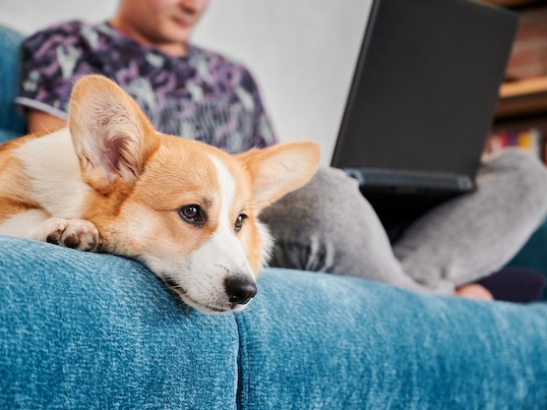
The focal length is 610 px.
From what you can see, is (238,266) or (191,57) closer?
(238,266)

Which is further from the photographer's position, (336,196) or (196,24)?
(196,24)

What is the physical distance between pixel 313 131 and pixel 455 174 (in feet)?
4.49

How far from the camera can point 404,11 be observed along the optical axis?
1120 millimetres

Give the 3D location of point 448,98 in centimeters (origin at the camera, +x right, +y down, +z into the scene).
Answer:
(36, -22, 125)

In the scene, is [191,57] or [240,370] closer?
[240,370]

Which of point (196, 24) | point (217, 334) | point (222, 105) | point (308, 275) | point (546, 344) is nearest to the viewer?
point (217, 334)

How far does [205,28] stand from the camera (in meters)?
2.20

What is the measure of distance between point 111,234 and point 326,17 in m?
2.20

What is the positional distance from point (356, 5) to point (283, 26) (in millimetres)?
454

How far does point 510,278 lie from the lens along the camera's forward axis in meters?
1.38

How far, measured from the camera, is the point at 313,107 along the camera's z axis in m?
2.65

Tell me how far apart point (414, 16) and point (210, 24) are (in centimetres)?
124

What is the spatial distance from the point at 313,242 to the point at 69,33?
3.16ft

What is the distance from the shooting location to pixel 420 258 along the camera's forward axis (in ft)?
4.25

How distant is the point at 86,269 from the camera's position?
1.85ft

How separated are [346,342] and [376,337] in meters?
0.06

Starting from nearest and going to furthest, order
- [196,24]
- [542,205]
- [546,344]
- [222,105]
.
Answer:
[546,344]
[542,205]
[222,105]
[196,24]

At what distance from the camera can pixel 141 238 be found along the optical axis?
0.74m

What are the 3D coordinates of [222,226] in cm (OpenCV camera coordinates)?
(-7, 3, 81)

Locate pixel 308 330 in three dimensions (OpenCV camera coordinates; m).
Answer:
(0.04, 0.16, 0.75)

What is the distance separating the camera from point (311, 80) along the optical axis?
8.70 ft

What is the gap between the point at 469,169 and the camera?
4.38 feet
